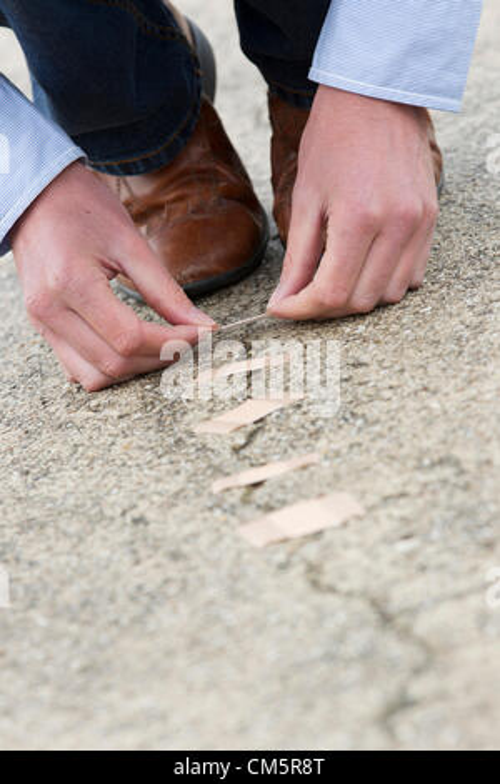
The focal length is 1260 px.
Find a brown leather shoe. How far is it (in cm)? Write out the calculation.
Position in the image: (200, 212)
Edge pixels: (197, 32), (210, 292)
Span in pixels = √((210 − 197)² + (292 − 32)²) = 260 px
True span ≈ 20.0 cm
Distance from the camera = focal length × true span / span in pixels = 1260 × 20.0 / 260 = 96.9 cm
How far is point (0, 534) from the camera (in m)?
0.722
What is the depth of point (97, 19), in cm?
87.7
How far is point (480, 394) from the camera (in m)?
0.713
